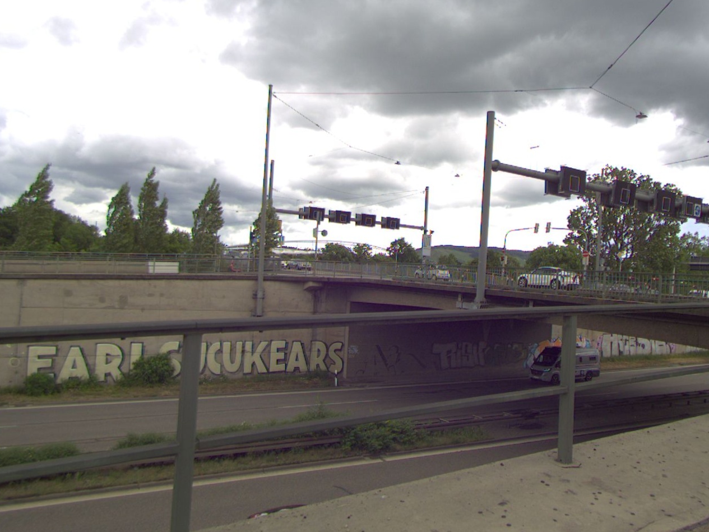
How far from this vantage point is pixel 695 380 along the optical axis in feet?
142

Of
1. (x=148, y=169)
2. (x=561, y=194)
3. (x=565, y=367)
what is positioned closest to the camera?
(x=561, y=194)

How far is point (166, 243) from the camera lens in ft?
166

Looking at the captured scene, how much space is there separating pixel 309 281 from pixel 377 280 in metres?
5.06

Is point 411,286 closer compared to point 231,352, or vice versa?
point 411,286

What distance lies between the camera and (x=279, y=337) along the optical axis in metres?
36.3

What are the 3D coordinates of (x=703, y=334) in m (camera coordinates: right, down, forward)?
(11.70, 2.22, 18.48)

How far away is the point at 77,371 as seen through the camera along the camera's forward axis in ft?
99.1

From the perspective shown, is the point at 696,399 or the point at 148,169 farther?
the point at 148,169

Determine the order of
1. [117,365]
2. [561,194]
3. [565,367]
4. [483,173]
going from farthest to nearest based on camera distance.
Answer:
[565,367]
[117,365]
[561,194]
[483,173]

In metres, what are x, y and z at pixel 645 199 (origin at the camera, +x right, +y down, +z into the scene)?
(17.01, -3.73, 32.23)

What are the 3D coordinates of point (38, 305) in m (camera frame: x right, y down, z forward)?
(-16.76, 2.01, 29.35)

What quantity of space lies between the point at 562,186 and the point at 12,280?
28520 mm

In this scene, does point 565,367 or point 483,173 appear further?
point 565,367

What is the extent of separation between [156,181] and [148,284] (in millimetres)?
19218

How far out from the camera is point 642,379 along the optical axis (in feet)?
139

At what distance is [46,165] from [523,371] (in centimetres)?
3890

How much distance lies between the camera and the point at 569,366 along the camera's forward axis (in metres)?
41.8

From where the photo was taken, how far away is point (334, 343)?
38274 mm

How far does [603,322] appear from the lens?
70.8 ft

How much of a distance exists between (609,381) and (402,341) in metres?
15.5

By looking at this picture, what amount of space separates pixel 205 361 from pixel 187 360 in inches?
42.9

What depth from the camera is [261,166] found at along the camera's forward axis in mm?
35116
